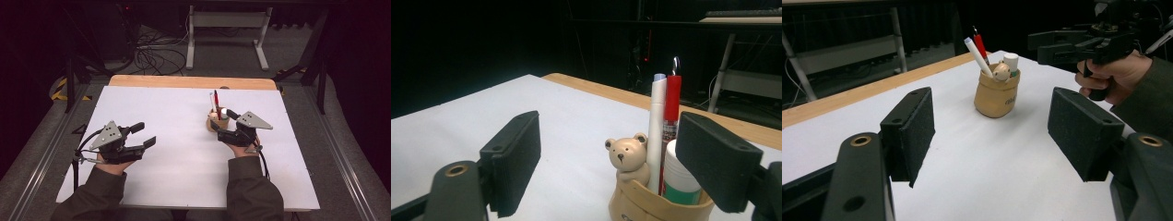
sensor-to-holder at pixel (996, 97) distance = 0.35 m
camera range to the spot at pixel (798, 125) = 0.34 m
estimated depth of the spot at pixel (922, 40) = 2.48 m
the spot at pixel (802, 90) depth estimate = 1.53 m
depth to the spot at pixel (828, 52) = 1.48 m
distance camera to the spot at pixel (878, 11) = 1.91 m
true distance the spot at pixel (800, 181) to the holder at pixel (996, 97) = 0.31 m
